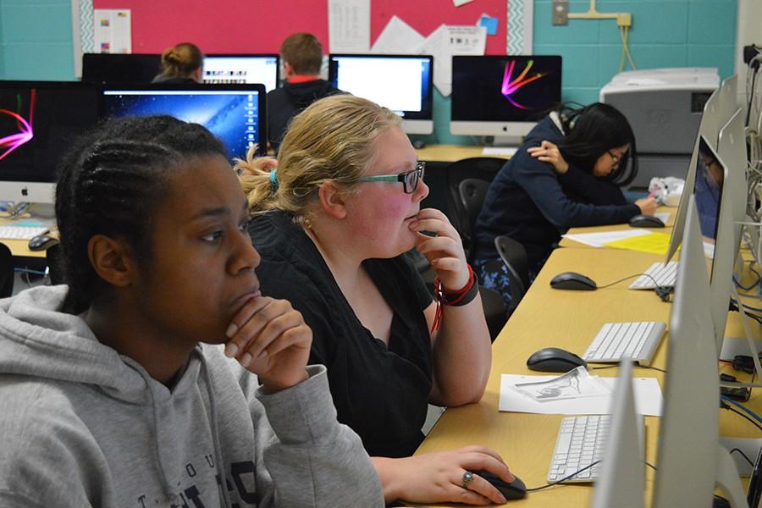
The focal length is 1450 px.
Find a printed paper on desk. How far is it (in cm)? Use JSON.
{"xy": [579, 405], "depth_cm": 242.8}
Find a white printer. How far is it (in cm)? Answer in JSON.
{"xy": [662, 114], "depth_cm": 480.9}
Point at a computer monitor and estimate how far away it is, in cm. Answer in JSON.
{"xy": [727, 218], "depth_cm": 221.7}
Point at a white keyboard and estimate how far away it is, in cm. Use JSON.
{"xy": [582, 447], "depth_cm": 223.5}
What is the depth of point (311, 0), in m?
6.306
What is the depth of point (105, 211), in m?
1.769
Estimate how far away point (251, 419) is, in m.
2.001
